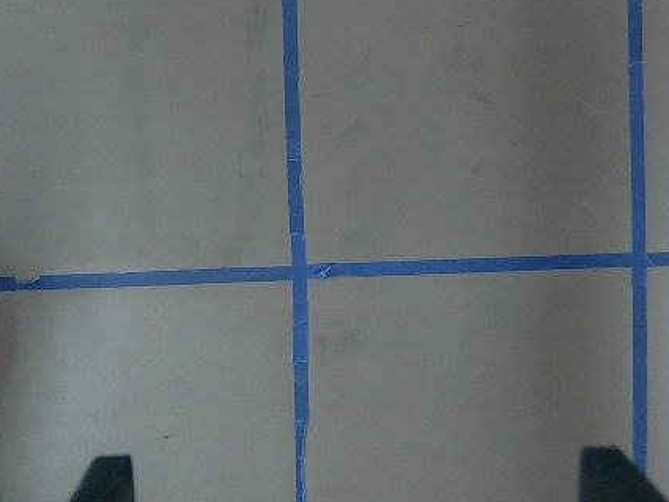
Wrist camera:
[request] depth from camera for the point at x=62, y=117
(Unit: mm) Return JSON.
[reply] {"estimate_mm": 472}
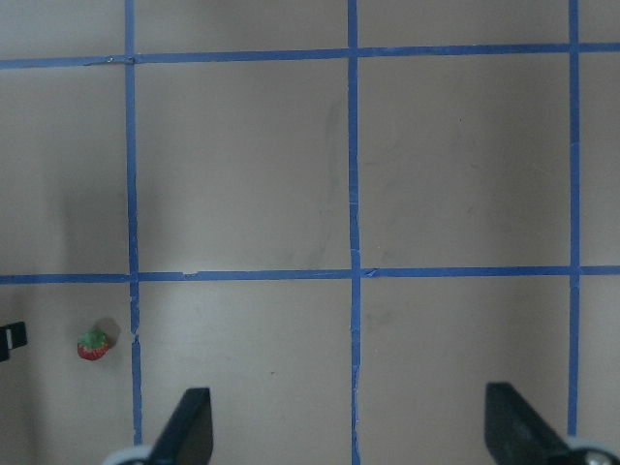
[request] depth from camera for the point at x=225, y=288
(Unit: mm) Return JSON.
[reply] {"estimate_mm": 494}
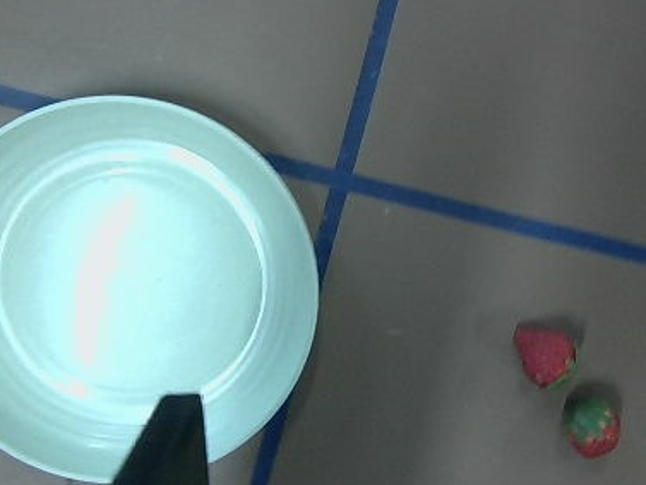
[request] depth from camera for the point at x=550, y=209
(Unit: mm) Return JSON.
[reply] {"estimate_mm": 432}
